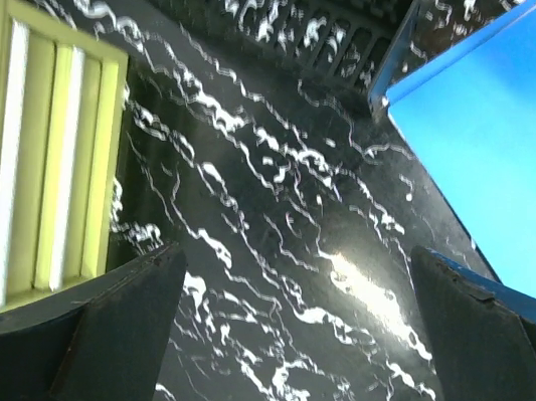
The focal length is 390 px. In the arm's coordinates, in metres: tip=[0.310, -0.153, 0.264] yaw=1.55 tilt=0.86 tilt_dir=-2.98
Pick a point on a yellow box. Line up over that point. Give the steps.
Yellow box: at (50, 157)
Spot straight below the gripper: (351, 213)
Gap right in the picture ≈ -0.282 m
Gap up in the picture ≈ 0.052 m
Picture right, in the arm's axes = (cos(yaw), sin(yaw)) = (cos(1.55), sin(1.55)) = (0.021, 1.000)
Picture up, in the arm's axes = (-sin(yaw), cos(yaw)) = (-1.000, 0.021)
Move = gap right · picture right + gap up · picture up = -0.282 · (0.021, 1.000) + 0.052 · (-1.000, 0.021) = (-0.058, -0.281) m
Goal = tip + move = (0.310, -0.153) + (-0.058, -0.281) = (0.252, -0.434) m
Distance to move = √((-0.058)² + (-0.281)²) = 0.287 m
Lined up before the move (within 0.02 m)? 0.287 ≥ 0.02, so no
